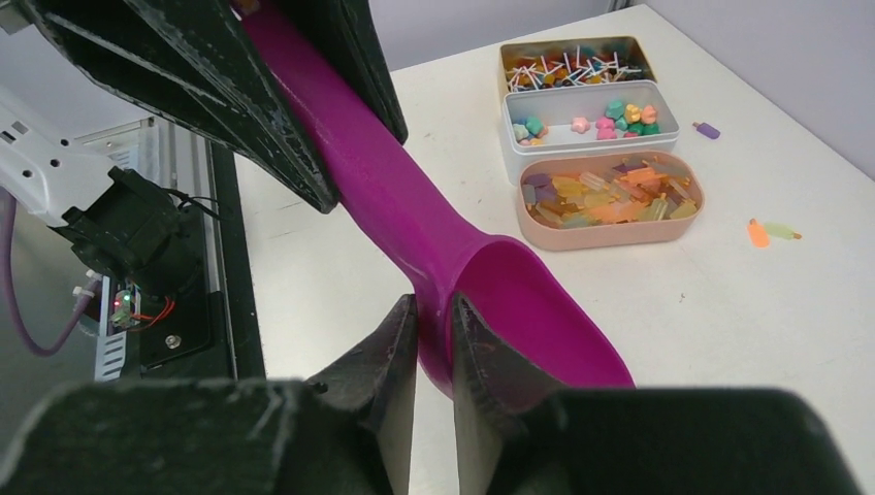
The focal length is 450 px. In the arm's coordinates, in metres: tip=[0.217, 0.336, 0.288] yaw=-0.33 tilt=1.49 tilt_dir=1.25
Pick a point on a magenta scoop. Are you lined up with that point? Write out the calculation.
Magenta scoop: at (454, 260)
Spot straight below the gripper: (434, 304)
Offset right in the picture ~ 0.008 m
Offset up in the picture ~ 0.006 m
Picture right, in the arm's axes = (cos(yaw), sin(yaw)) = (cos(-0.33), sin(-0.33)) = (0.946, -0.324)
Picture up, in the arm's axes = (-sin(yaw), cos(yaw)) = (0.324, 0.946)
Move = offset right * picture right + offset up * picture up = 0.008 * (0.946, -0.324) + 0.006 * (0.324, 0.946) = (0.010, 0.003) m
New position = tip + move = (0.217, 0.336) + (0.010, 0.003) = (0.227, 0.339) m
Distance to move = sqrt(0.010**2 + 0.003**2) = 0.010 m
Lined up (within 0.02 m)? 0.010 < 0.02, so yes
